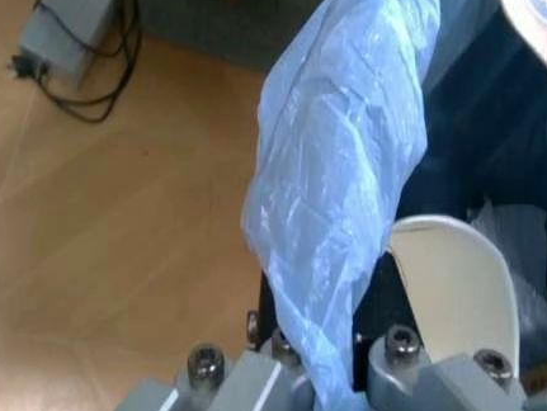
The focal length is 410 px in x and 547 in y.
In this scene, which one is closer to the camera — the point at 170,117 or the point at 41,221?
the point at 41,221

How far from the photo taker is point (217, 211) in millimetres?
969

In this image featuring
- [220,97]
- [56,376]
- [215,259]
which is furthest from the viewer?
[220,97]

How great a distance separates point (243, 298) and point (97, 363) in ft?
1.01

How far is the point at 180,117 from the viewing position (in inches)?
40.56

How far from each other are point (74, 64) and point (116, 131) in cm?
13.8

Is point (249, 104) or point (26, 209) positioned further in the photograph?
point (249, 104)

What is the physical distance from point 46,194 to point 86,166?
0.304 feet

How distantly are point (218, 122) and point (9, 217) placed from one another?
0.48 m

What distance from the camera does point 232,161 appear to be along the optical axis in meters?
1.02

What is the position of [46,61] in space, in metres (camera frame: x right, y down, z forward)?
(-0.501, -0.237, 0.944)

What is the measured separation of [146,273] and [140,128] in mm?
270

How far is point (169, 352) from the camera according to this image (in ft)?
2.76

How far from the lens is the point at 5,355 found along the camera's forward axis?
77.3cm

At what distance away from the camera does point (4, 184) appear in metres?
0.88

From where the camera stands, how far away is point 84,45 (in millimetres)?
969

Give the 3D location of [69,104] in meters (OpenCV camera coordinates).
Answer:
(-0.467, -0.172, 0.973)

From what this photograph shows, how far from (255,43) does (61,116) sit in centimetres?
47.7

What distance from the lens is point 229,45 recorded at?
1082 millimetres

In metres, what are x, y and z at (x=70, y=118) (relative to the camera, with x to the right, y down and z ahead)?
(-0.460, -0.147, 0.964)

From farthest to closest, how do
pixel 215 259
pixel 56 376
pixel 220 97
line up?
pixel 220 97
pixel 215 259
pixel 56 376

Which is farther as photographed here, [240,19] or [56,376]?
[240,19]

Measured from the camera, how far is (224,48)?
108.9 cm
